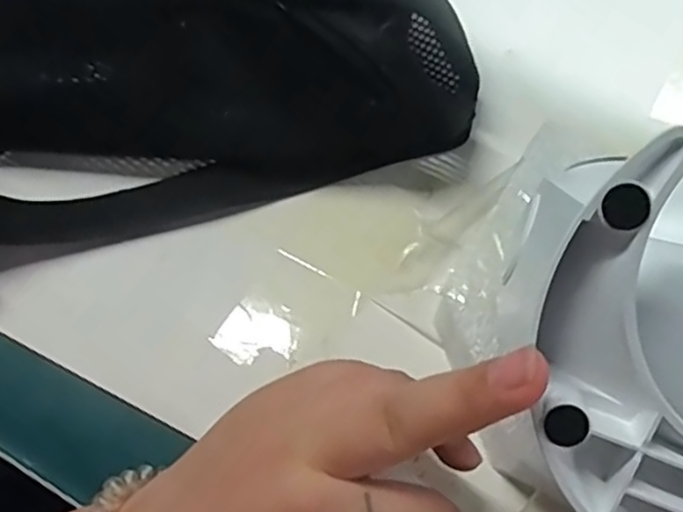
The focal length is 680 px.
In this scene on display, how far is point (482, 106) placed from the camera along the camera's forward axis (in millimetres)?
333

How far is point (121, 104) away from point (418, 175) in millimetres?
140

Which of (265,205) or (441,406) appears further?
(265,205)

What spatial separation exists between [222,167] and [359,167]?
0.062m

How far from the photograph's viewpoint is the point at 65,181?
0.312 metres

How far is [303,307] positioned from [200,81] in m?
0.111

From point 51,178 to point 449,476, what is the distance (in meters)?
0.216

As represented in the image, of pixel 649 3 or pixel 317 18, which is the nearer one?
pixel 317 18

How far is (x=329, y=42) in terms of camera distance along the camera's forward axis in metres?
0.276

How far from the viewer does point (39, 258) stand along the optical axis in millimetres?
299

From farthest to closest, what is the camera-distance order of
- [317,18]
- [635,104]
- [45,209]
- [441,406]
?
[635,104] → [45,209] → [317,18] → [441,406]

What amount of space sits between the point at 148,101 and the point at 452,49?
14.3 centimetres

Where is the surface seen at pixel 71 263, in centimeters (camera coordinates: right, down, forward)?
(-11.4, 0.3, 29.4)

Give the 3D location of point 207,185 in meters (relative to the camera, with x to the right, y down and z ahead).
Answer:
(-0.061, -0.032, 0.311)

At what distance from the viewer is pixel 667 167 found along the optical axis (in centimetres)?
15.3

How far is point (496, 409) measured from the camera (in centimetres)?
16.8

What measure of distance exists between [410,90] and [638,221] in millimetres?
159

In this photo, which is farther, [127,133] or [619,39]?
[619,39]

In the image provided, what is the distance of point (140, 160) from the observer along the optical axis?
315mm

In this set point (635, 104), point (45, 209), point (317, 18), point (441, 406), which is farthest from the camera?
point (635, 104)

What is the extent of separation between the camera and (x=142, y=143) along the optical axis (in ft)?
1.032

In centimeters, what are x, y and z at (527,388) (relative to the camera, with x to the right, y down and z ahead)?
(4.4, 3.1, 16.2)

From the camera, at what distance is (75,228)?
11.99 inches
